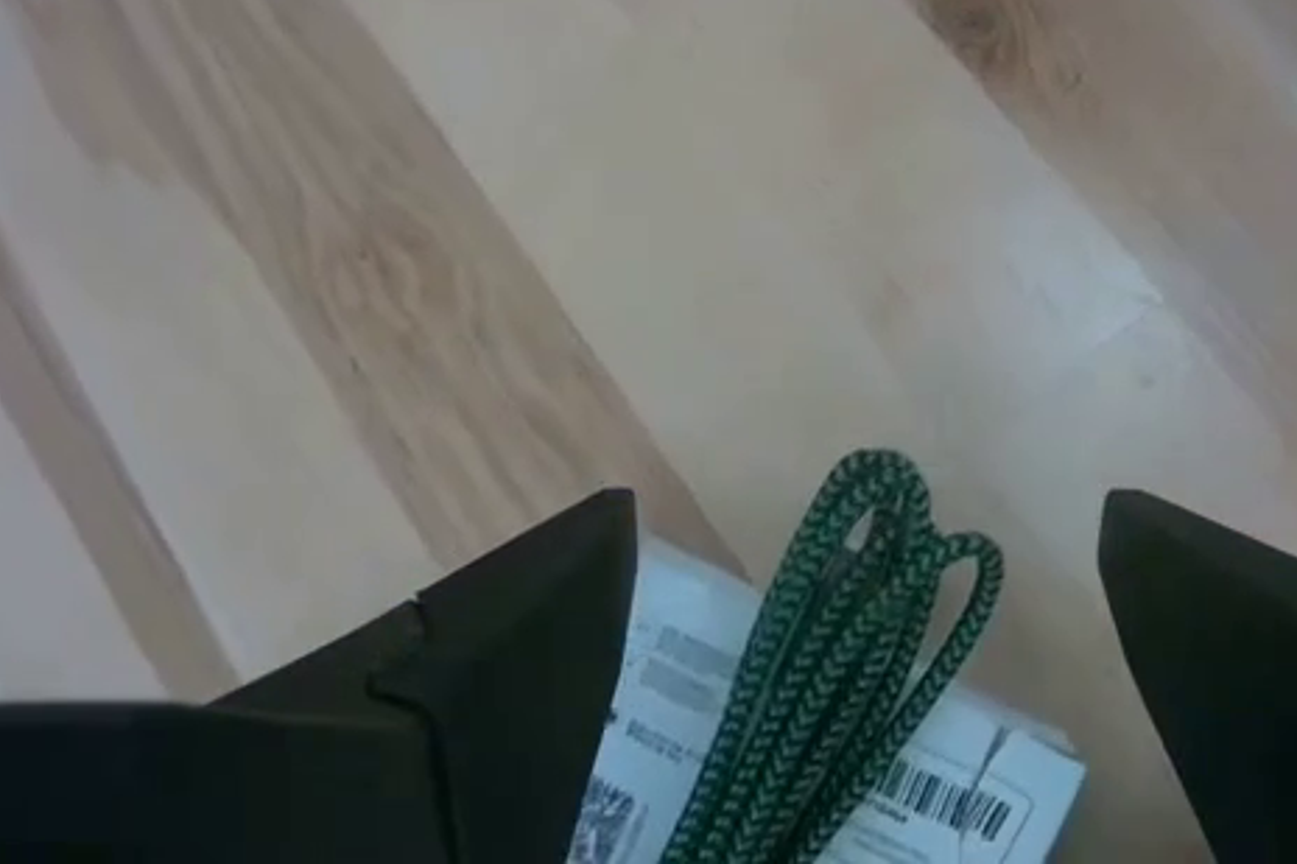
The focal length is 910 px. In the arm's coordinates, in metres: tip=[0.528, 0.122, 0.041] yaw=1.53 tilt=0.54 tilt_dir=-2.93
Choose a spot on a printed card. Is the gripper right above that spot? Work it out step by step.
Printed card: pixel (965, 795)
Spot straight below the gripper: (883, 518)
Offset right in the picture ~ 0.011 m
Offset up in the picture ~ -0.041 m
Picture right, in the arm's axes = (cos(yaw), sin(yaw)) = (cos(1.53), sin(1.53)) = (0.041, 0.999)
Picture up, in the arm's axes = (-sin(yaw), cos(yaw)) = (-0.999, 0.041)
Move = offset right * picture right + offset up * picture up = 0.011 * (0.041, 0.999) + (-0.041) * (-0.999, 0.041) = (0.041, 0.009) m
Target = tip + move = (0.528, 0.122) + (0.041, 0.009) = (0.569, 0.131) m
Length of the move = sqrt(0.041**2 + 0.009**2) = 0.042 m
Lined up (within 0.02 m)? 0.042 >= 0.02, so no
